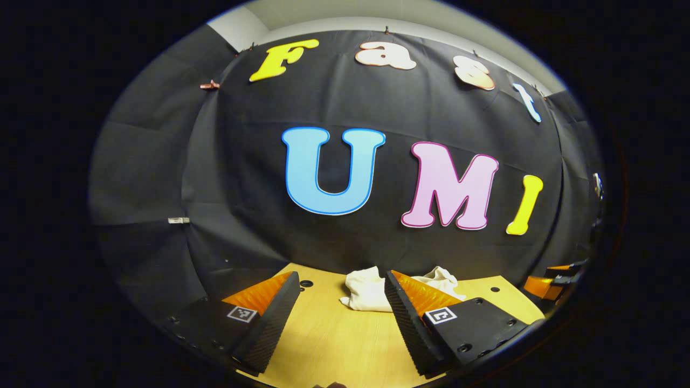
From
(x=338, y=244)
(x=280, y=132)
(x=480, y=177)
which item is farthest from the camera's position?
(x=338, y=244)

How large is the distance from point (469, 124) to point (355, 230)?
22.96 inches

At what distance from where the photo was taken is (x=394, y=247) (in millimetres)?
578

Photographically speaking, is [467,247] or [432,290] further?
[467,247]

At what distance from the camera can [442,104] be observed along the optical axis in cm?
42.3

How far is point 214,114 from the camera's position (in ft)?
1.68

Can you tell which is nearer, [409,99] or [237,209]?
[409,99]

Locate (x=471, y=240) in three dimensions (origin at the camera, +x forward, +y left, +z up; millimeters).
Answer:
(487, -462, -170)

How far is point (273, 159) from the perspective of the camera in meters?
0.56

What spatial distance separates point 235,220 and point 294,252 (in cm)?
30.4

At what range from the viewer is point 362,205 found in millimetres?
552

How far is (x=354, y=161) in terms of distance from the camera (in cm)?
52.0

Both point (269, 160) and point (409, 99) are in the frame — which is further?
point (269, 160)

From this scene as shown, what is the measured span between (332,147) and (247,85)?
53.2cm

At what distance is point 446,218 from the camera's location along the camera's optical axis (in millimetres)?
494

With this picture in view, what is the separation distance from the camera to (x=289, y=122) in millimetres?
522

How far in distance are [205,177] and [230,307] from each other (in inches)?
28.55

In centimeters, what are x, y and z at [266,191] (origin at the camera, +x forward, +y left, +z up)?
(60.0, 29.4, 3.1)

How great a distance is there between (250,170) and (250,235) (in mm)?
318

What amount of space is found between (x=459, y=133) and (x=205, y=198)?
0.98 m

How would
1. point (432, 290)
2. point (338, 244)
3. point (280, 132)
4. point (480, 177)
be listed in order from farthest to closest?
1. point (338, 244)
2. point (280, 132)
3. point (480, 177)
4. point (432, 290)

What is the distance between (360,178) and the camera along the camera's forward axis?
1.734 ft

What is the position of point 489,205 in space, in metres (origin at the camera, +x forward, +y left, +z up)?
(0.446, -0.502, -0.026)
